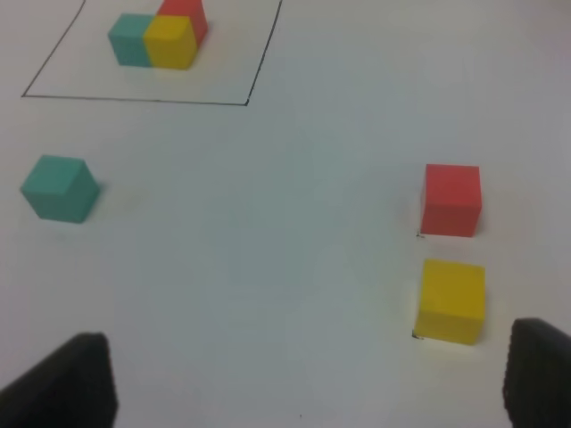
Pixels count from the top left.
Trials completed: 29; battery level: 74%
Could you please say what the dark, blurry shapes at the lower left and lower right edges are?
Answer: They appear to be the tips of the gripper's fingers.
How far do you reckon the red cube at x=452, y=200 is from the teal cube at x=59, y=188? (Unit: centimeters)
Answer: ~31.1 cm.
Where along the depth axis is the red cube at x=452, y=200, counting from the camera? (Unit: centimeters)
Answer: ~40.5 cm.
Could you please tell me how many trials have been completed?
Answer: 29 trials have been completed.
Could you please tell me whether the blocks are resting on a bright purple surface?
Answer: No, the surface is pale grey.
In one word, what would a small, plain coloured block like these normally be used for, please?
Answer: Stacking
